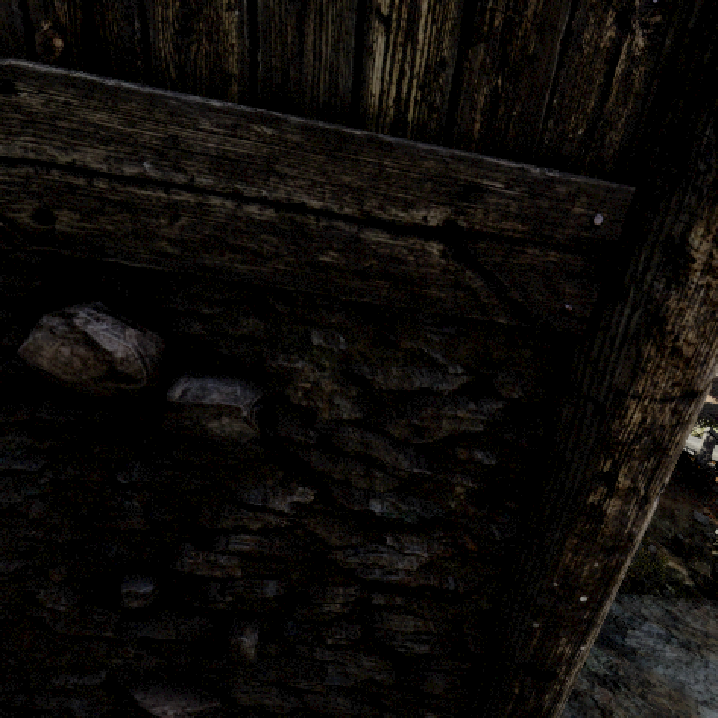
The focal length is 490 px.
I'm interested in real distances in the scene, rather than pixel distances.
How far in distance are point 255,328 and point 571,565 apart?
4.48ft

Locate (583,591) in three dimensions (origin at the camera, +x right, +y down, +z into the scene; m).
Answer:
(0.82, 0.85, 1.71)

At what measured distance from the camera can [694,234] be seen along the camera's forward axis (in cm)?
126

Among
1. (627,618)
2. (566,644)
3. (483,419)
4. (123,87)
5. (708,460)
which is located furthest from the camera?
(708,460)

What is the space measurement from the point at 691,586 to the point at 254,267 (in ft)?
15.4

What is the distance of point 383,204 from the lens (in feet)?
4.13

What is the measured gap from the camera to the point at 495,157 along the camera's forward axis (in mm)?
1271

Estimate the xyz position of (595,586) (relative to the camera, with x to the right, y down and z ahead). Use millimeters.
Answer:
(868, 837, 1708)

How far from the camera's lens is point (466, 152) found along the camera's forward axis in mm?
1217

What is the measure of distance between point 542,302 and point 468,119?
1.70 ft

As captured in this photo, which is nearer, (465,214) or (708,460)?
(465,214)

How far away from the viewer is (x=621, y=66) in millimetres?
1209

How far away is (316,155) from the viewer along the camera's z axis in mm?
1208

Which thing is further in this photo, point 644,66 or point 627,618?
point 627,618

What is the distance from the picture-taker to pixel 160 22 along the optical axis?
114cm

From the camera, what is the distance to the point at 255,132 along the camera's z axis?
3.88 ft

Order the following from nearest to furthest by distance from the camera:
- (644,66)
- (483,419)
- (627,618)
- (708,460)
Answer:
1. (644,66)
2. (483,419)
3. (627,618)
4. (708,460)

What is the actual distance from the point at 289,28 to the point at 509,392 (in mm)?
1135

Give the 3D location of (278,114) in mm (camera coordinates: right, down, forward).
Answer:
(-185, -559, 1170)

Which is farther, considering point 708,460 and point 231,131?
point 708,460

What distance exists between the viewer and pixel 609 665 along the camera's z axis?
10.5 feet

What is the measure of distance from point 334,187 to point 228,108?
291mm

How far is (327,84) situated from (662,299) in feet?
3.38
